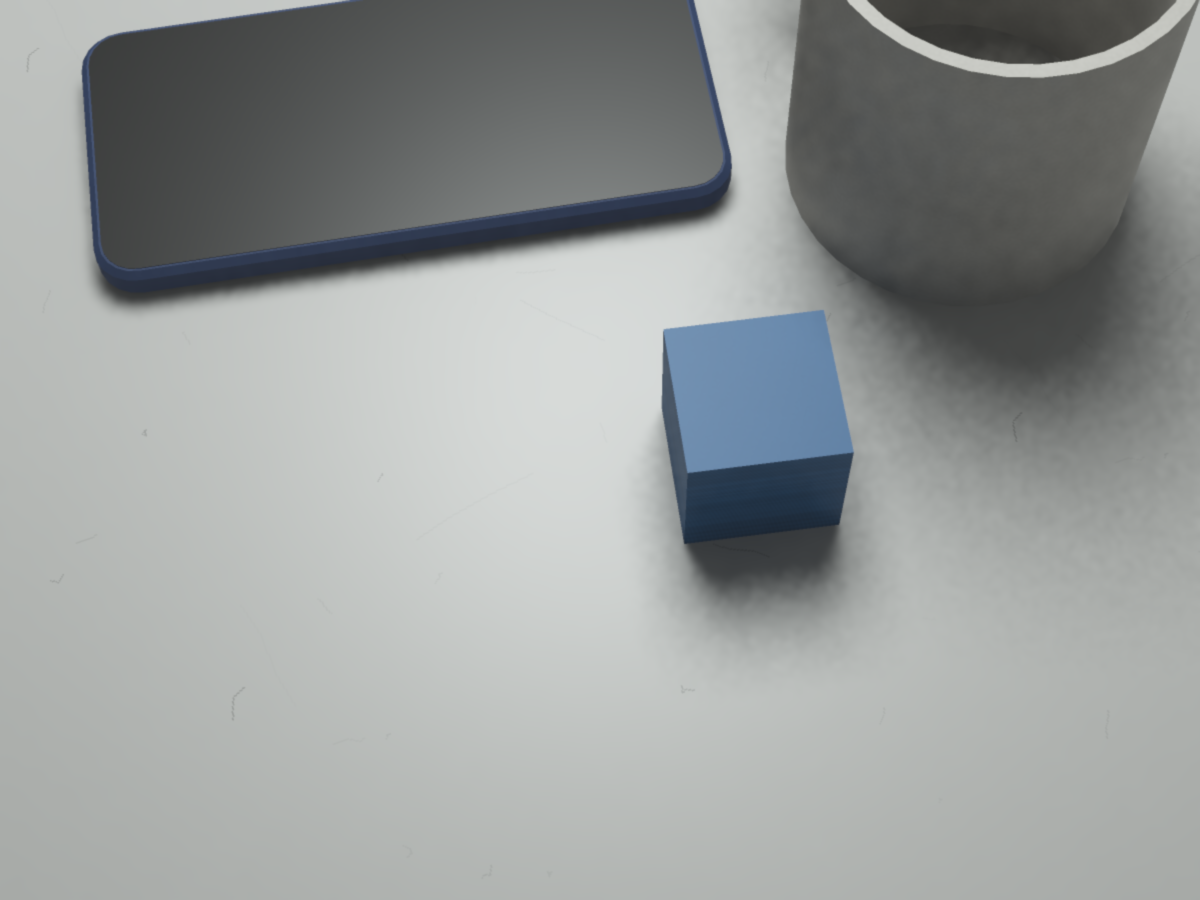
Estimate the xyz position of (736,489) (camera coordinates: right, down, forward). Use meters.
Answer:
(0.027, 0.008, 0.413)

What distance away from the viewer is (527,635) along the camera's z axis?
1.389ft

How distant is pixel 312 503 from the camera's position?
438mm

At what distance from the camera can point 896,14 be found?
48.2 cm

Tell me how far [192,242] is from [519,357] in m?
0.076

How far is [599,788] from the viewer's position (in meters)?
0.408

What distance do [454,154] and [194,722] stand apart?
0.456ft

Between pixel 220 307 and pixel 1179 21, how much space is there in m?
0.209

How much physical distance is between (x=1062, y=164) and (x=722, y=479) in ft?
0.300

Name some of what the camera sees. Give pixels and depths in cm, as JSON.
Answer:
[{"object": "block", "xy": [755, 426], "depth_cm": 40.8}]

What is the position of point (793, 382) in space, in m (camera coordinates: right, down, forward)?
(0.038, -0.013, 0.412)

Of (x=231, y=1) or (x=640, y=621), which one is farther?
(x=231, y=1)

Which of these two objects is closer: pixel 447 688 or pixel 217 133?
pixel 447 688

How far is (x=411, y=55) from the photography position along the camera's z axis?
48.1 centimetres

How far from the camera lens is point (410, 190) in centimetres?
46.4

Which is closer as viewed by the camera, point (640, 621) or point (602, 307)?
point (640, 621)

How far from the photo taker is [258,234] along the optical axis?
45.9 cm

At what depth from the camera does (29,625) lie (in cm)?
42.6
